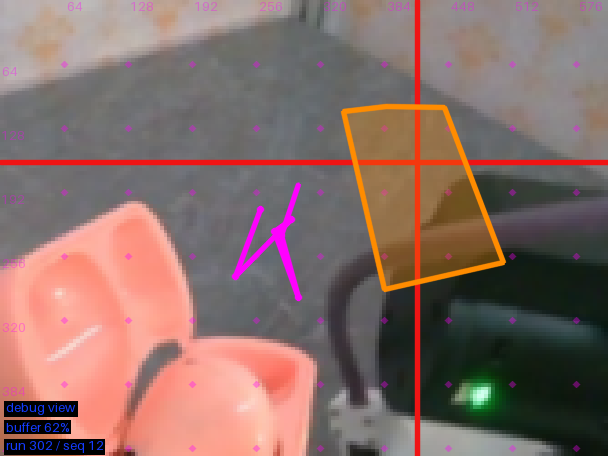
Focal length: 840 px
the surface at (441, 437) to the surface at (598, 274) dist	4.8 inches
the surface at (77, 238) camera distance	3.7 inches
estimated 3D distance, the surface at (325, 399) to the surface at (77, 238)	16.4 inches
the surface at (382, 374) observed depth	10.0 inches
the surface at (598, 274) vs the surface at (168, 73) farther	The surface at (168, 73)
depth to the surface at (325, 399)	19.5 inches
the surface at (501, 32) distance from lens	33.7 inches
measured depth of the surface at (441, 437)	12.4 inches
